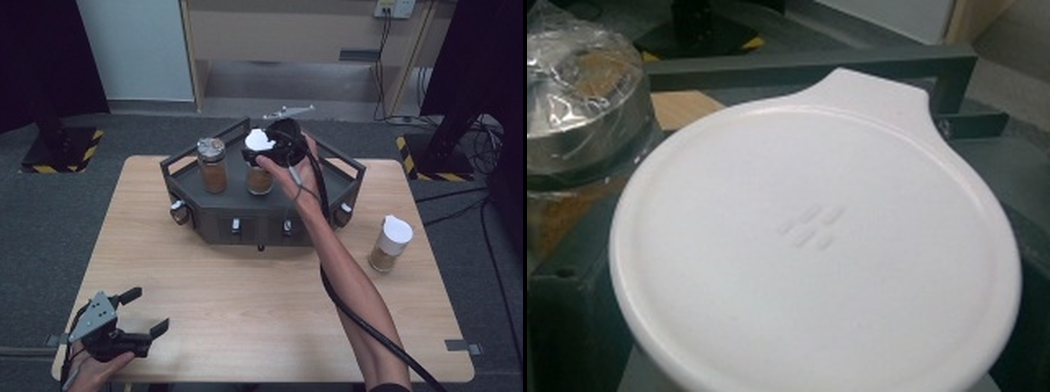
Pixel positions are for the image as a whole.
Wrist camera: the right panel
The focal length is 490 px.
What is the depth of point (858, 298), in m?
0.070
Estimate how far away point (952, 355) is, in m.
0.064
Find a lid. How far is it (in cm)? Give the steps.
Pixel: (815, 256)
Edges: (647, 355), (997, 203)
Apparent size = √((997 - 647)² + (355 - 203)²) = 382 px
True size ≈ 6.0 cm
Distance = focal length · true size / apparent size = 490 · 6.0 / 382 = 7.7 cm
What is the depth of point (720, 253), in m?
0.075
